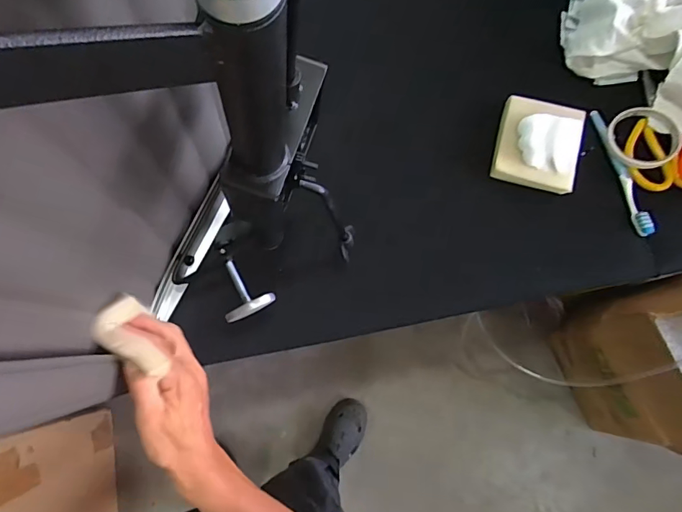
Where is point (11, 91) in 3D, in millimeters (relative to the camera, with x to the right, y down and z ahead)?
(-108, -54, 137)

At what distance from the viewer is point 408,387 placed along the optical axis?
130.1 centimetres

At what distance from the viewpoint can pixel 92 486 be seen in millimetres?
1019

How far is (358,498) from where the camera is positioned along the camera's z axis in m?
1.211

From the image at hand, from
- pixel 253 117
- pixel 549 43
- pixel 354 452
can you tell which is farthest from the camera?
pixel 354 452

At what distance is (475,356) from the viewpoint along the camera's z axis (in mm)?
1311

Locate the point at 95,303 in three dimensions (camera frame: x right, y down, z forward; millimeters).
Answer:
(-215, 41, 371)

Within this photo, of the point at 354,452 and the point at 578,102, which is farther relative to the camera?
the point at 354,452

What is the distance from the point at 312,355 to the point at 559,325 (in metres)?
0.665

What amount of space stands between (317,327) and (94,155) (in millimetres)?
407

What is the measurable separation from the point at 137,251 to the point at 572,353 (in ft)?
3.855

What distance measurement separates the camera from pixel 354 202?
0.819m

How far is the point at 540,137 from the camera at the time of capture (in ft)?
2.114

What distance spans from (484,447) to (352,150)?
93.6 cm

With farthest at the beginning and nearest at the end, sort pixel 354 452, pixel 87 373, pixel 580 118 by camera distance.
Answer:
pixel 354 452
pixel 580 118
pixel 87 373

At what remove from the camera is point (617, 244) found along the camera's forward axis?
2.185 ft

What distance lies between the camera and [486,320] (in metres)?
1.455

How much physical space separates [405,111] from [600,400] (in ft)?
3.042

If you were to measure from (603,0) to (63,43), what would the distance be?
73.0 centimetres

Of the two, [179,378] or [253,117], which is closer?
[253,117]

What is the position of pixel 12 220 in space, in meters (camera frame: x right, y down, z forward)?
(-0.190, -0.021, 0.240)

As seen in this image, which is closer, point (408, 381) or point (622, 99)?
point (622, 99)

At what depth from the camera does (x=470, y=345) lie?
1304 mm
